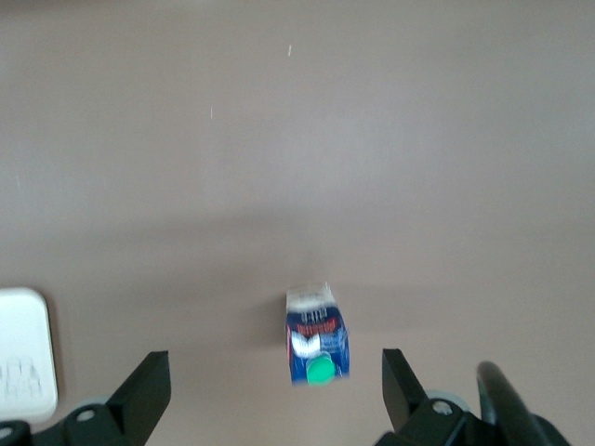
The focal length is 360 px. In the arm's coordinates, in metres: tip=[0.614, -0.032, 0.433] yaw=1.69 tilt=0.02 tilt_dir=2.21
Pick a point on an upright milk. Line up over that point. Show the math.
Upright milk: pixel (317, 335)
Spot straight below the gripper: (285, 233)
Error right in the image ~ 0.038 m
Error up in the image ~ -0.098 m
Image right, in the arm's axes = (cos(yaw), sin(yaw)) = (cos(1.69), sin(1.69)) = (-0.119, 0.993)
Image up, in the arm's axes = (-sin(yaw), cos(yaw)) = (-0.993, -0.119)
Move = error right * image right + error up * image up = 0.038 * (-0.119, 0.993) + (-0.098) * (-0.993, -0.119) = (0.093, 0.049) m
New position = tip + move = (0.614, -0.032) + (0.093, 0.049) = (0.707, 0.017) m
Length of the move = sqrt(0.093**2 + 0.049**2) = 0.105 m
Lined up before moving (within 0.02 m)? 0.105 >= 0.02, so no
